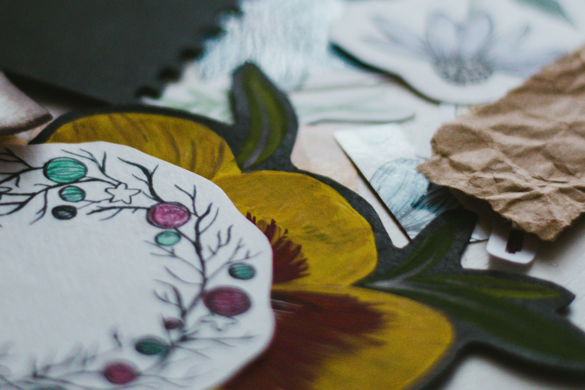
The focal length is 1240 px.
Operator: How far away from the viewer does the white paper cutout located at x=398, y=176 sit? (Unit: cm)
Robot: I'd say 21.5 cm.
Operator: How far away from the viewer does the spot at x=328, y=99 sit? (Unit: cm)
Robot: Depth: 23.4 cm.
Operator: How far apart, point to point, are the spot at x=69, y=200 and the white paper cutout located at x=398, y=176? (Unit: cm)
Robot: Estimated: 5.7 cm.
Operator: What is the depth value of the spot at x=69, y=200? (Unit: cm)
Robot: The depth is 20.5 cm.
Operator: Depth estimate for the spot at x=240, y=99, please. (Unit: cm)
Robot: It's about 23.1 cm away.
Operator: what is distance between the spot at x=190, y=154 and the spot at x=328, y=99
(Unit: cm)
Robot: About 3.2 cm, straight-line.
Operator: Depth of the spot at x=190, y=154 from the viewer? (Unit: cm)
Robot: Maybe 21.7 cm.
